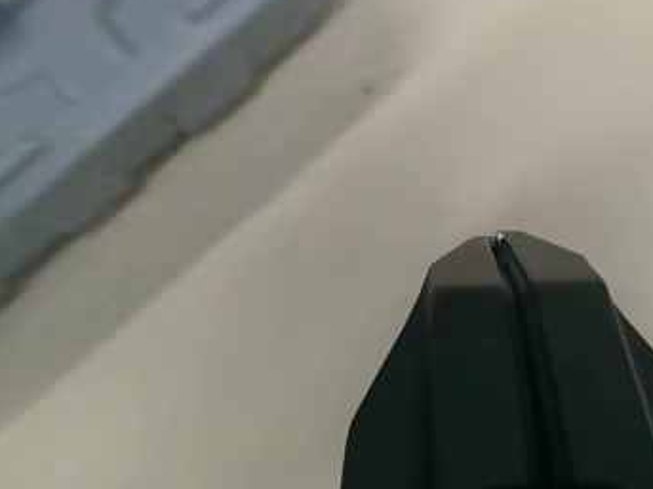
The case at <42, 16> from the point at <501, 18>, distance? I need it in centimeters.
They're about 7.6 cm apart.
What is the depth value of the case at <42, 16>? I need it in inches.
About 5.1 in.
